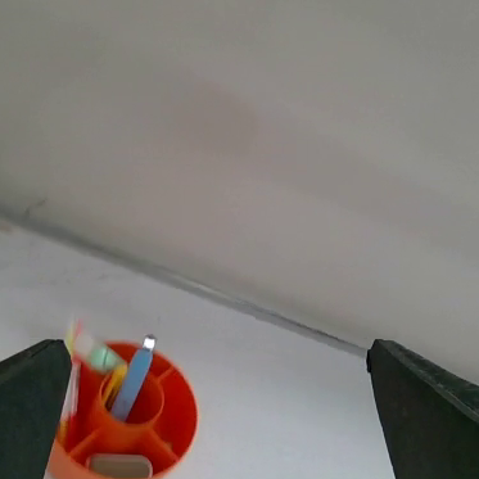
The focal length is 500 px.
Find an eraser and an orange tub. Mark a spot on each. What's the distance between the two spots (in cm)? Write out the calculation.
Eraser: pixel (121, 465), depth ≈ 48.5 cm
Orange tub: pixel (122, 428), depth ≈ 45.6 cm
Difference in the image plane ≈ 4.5 cm
Depth difference = 48.5 − 45.6 = 2.9 cm
Total distance = √(difference in the image plane² + depth difference²) = √(4.5² + 2.9²) = 5.4 cm
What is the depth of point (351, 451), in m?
0.693
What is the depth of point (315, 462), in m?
0.657
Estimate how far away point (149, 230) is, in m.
0.706
